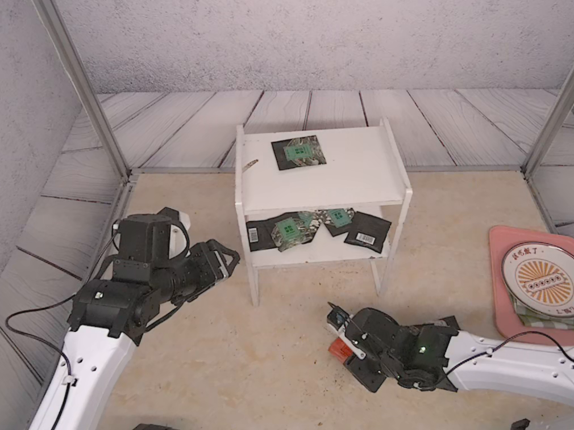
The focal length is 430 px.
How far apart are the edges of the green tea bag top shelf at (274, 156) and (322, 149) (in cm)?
8.9
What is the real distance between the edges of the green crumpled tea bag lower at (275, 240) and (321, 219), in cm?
10.8
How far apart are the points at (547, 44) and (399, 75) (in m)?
0.335
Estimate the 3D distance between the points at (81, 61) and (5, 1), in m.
0.221
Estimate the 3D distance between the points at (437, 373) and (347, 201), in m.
0.295
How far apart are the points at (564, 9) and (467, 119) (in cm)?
32.4
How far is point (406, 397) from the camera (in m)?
0.839
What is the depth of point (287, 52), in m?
1.008
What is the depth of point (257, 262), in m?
0.849
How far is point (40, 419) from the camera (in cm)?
42.0
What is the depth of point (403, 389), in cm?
84.7
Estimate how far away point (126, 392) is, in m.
0.843
